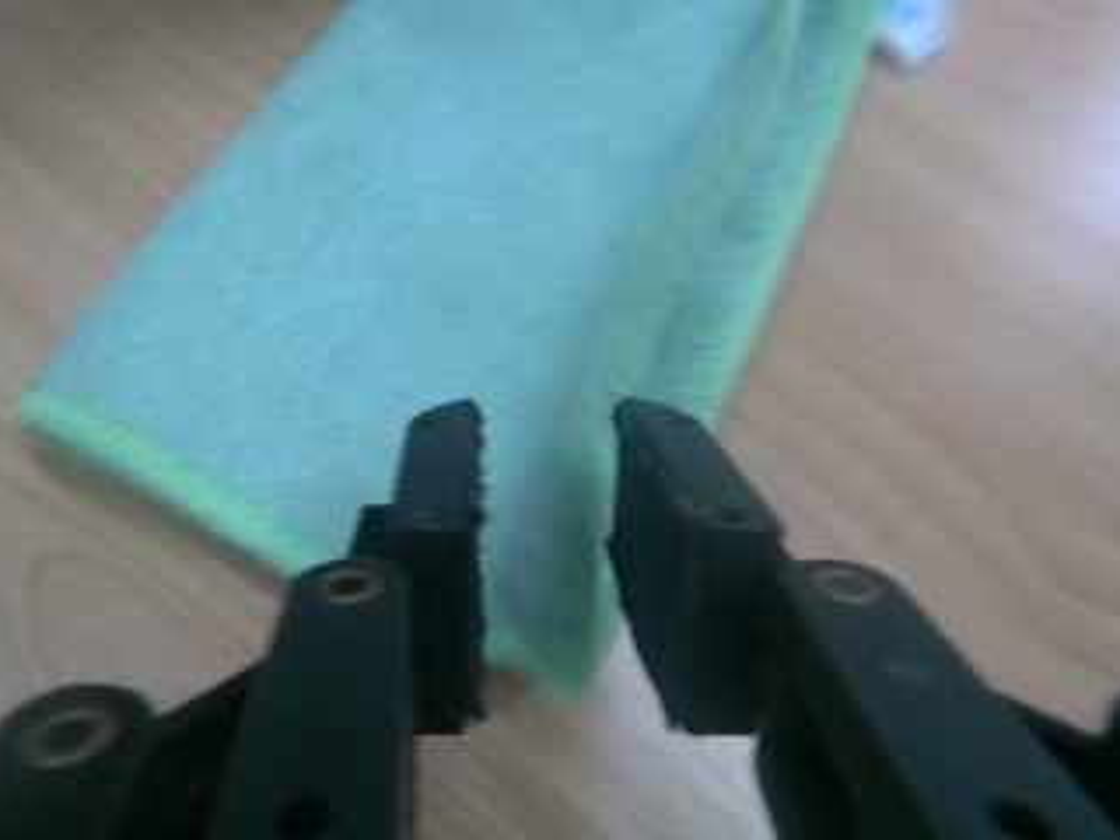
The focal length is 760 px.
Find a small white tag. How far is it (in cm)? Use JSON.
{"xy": [922, 40], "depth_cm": 20.6}
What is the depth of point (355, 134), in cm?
18.5
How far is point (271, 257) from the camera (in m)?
0.168
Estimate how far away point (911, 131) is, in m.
0.191
